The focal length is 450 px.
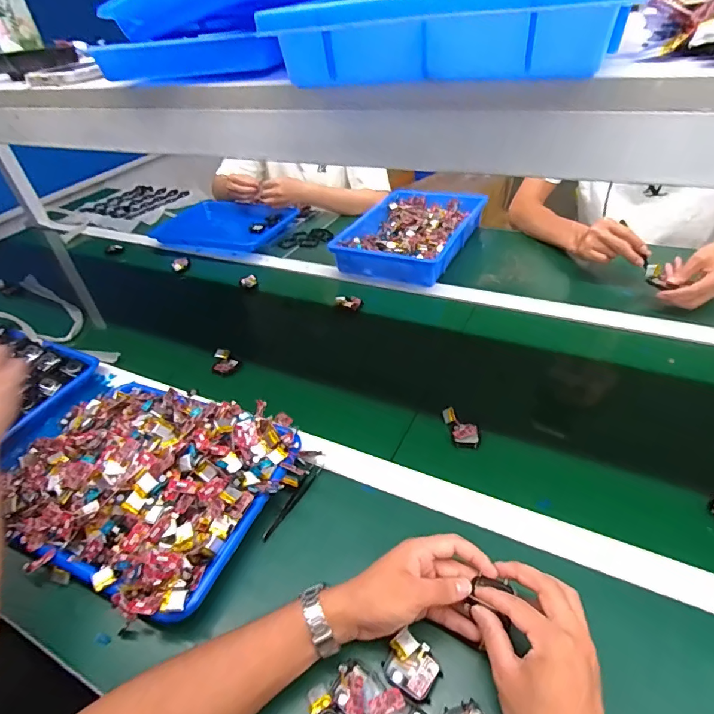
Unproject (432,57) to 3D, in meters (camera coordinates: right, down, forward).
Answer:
(0.044, -0.176, 0.266)

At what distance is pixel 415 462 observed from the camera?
58.1cm

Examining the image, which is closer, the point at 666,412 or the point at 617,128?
the point at 617,128

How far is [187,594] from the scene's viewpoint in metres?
0.428

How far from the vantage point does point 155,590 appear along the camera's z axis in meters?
0.434

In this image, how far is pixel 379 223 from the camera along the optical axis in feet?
3.402

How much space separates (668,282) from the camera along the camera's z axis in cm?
72.8

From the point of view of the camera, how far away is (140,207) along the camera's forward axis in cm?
132.5

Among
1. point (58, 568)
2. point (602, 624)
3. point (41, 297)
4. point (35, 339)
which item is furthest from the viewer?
point (41, 297)

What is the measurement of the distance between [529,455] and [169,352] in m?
0.643

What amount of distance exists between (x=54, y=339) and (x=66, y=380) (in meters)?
0.151

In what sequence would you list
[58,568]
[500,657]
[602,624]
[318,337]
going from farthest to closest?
1. [318,337]
2. [58,568]
3. [602,624]
4. [500,657]

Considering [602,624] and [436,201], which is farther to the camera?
[436,201]

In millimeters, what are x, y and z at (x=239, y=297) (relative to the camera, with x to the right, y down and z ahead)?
(-494, -249, 1890)

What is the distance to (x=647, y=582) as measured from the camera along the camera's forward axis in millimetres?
422

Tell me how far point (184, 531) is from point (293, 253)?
28.60 inches

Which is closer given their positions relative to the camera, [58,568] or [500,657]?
[500,657]

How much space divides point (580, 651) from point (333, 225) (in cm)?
106.1

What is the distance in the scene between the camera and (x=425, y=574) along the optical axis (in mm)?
401

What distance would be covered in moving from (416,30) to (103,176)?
1.972 m

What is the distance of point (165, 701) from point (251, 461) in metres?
0.241

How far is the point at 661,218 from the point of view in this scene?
91.8 centimetres

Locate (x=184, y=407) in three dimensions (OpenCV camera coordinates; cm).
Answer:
(-22.7, 6.7, 58.7)
